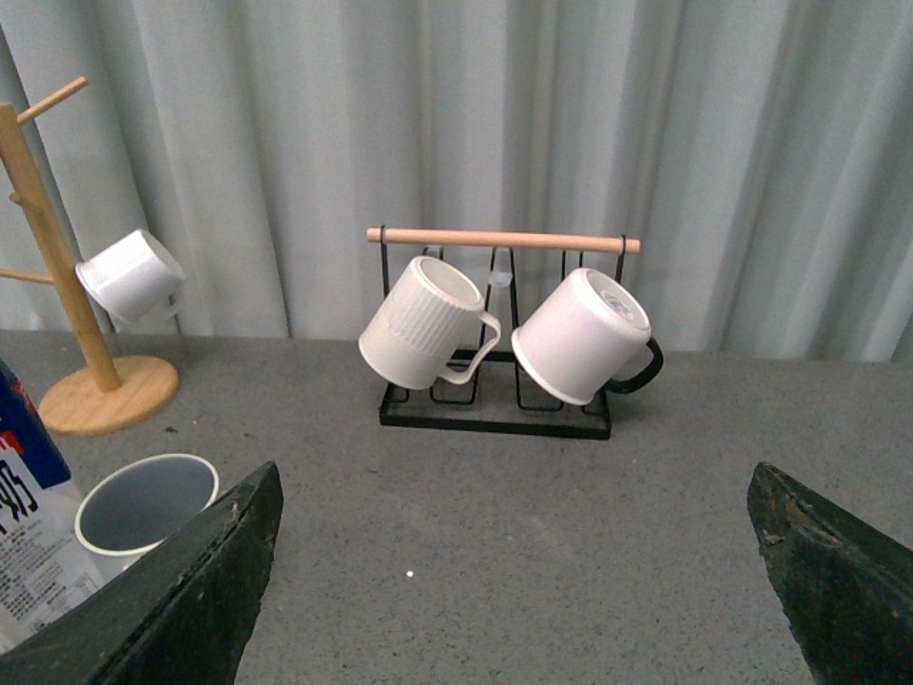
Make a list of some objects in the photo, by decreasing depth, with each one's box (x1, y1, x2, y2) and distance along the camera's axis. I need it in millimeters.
1. black mug rack: [377, 227, 663, 440]; 597 mm
2. wooden mug tree: [0, 77, 178, 435]; 588 mm
3. gray curtain: [0, 0, 913, 361]; 579 mm
4. white mug: [76, 230, 185, 325]; 525 mm
5. white mug: [358, 255, 501, 390]; 488 mm
6. white mug: [512, 268, 663, 405]; 467 mm
7. white mug: [74, 454, 220, 582]; 375 mm

